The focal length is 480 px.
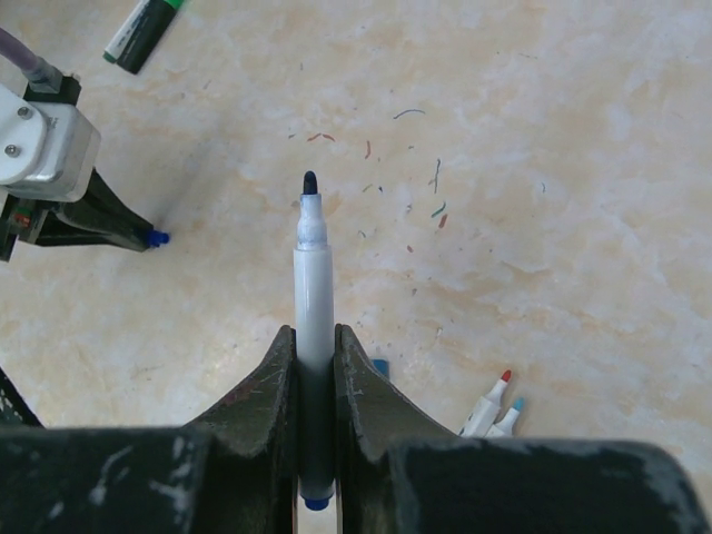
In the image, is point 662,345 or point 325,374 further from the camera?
point 662,345

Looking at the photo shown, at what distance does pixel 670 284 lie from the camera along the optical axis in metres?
0.263

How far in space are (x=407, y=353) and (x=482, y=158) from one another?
0.439ft

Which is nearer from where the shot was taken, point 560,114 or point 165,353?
point 560,114

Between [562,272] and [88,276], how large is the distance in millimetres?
369

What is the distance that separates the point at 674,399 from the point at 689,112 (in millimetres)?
162

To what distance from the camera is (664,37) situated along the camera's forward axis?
298mm

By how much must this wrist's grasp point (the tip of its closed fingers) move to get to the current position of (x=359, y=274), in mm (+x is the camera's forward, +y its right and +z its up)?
(173, 13, 17)

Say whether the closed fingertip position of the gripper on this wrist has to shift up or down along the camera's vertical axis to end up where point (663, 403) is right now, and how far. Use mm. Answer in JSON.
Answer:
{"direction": "down", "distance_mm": 48}

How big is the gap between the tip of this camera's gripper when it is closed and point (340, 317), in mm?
170

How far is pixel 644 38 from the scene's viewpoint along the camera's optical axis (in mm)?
302

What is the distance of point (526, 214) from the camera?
11.70 inches

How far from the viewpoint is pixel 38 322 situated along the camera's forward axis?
0.408 metres

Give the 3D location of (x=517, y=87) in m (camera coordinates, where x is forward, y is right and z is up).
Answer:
(0.320, 0.106, 0.118)

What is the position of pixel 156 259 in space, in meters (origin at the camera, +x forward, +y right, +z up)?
(0.382, -0.162, 0.006)

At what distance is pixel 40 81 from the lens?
21.7 cm

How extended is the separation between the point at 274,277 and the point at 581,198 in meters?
0.204

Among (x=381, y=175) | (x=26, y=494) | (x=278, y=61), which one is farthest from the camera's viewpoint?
(x=278, y=61)

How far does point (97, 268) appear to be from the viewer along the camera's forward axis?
40.1 cm

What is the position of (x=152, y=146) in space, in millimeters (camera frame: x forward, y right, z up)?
(416, -179, 107)

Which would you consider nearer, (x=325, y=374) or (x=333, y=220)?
(x=325, y=374)

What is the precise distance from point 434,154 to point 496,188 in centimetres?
4.9

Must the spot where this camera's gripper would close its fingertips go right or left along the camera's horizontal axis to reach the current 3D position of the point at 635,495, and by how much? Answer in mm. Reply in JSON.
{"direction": "right", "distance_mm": 30}

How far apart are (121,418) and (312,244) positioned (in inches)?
12.67

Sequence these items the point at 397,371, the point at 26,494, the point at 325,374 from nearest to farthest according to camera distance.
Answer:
the point at 26,494 < the point at 325,374 < the point at 397,371

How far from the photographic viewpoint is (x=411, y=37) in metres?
0.357

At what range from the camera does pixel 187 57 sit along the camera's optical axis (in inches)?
16.95
